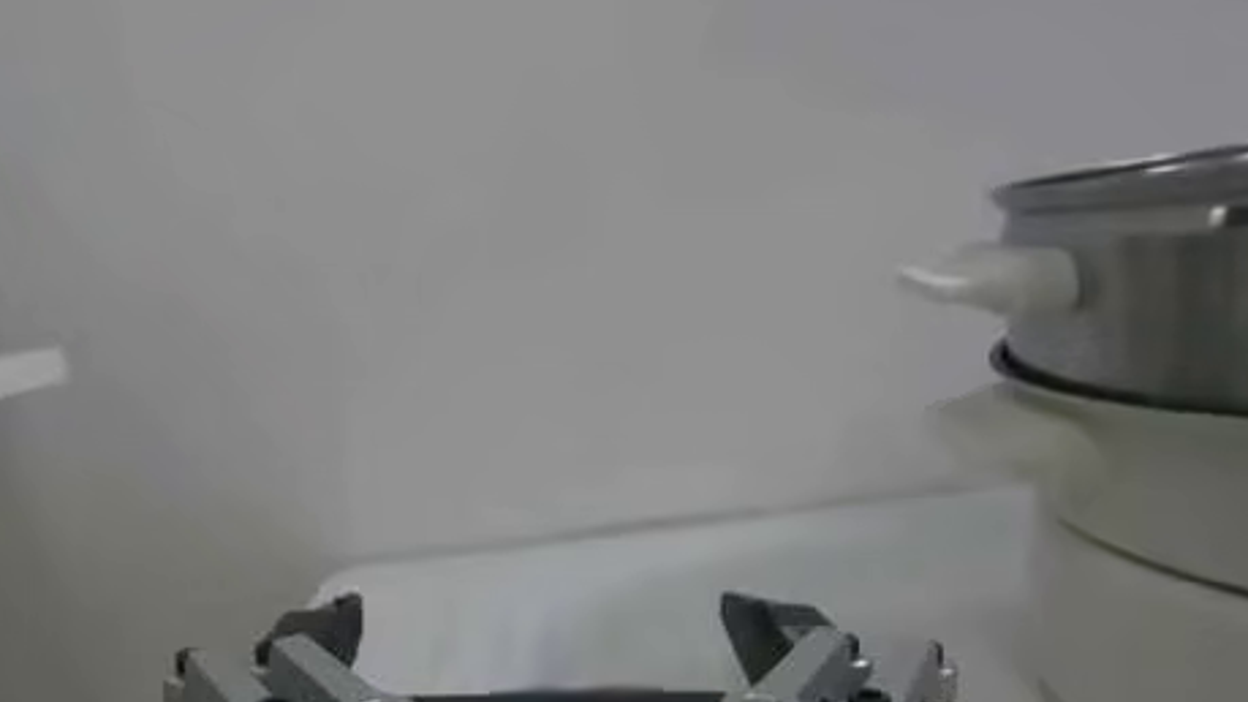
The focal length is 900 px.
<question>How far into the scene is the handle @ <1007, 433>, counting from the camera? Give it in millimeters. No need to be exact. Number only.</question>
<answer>329</answer>
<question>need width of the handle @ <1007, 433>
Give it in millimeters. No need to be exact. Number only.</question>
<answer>26</answer>
